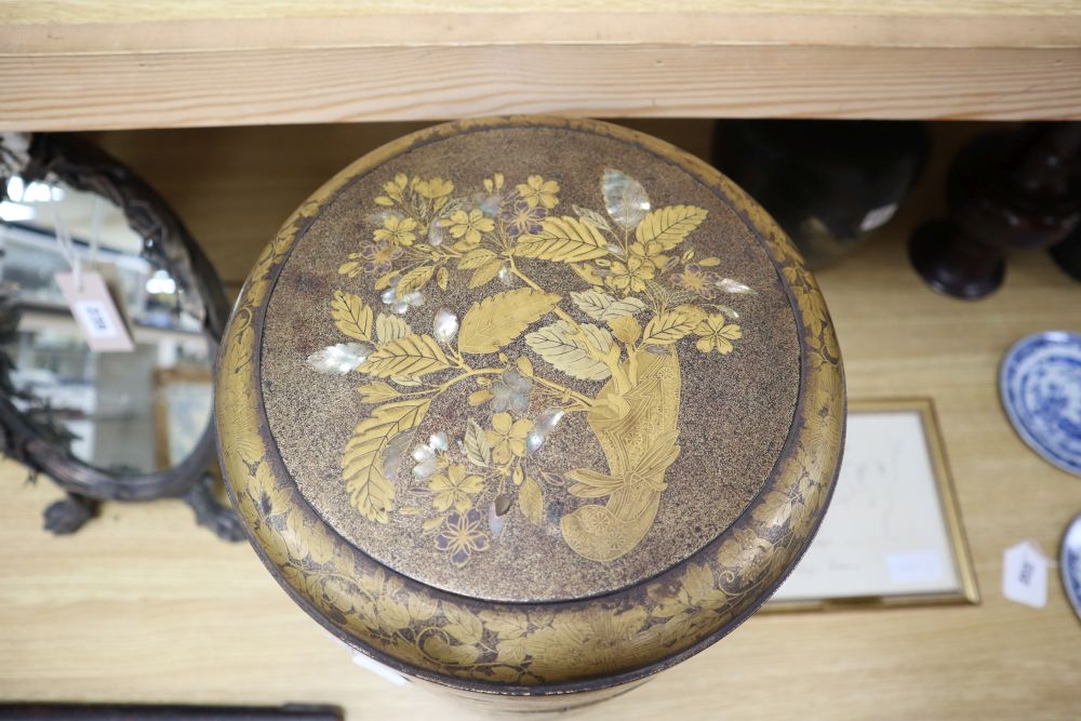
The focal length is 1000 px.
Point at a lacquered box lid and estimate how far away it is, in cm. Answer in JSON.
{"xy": [529, 403], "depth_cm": 52.2}
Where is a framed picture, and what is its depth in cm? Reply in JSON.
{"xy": [886, 520], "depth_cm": 84.7}
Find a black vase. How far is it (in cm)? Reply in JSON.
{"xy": [824, 174], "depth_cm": 78.9}
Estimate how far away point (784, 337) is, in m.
0.548
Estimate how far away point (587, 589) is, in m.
0.497
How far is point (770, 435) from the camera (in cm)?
52.7
